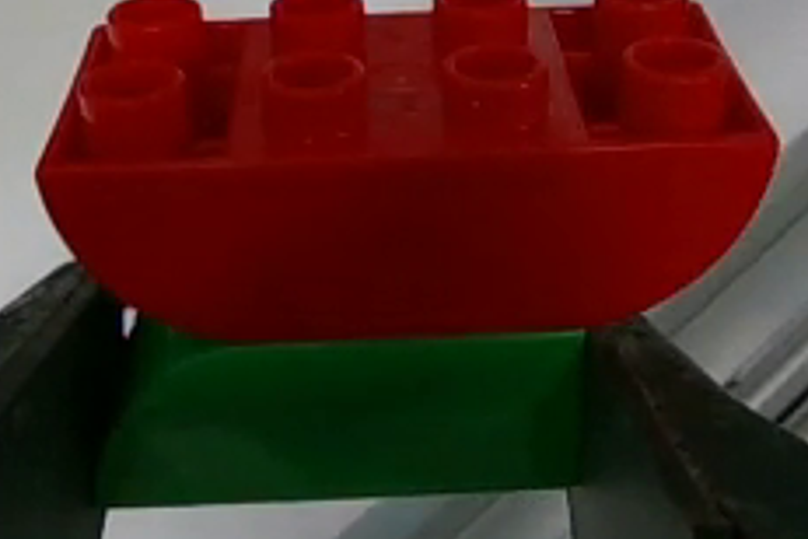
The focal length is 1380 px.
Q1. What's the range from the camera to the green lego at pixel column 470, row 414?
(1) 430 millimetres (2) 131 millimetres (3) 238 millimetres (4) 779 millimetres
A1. (2) 131 millimetres

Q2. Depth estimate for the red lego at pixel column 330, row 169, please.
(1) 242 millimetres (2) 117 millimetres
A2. (2) 117 millimetres

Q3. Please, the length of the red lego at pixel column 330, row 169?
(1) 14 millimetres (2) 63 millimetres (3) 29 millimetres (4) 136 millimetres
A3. (2) 63 millimetres

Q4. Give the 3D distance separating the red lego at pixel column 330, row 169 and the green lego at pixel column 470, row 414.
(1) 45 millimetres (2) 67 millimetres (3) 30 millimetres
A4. (3) 30 millimetres

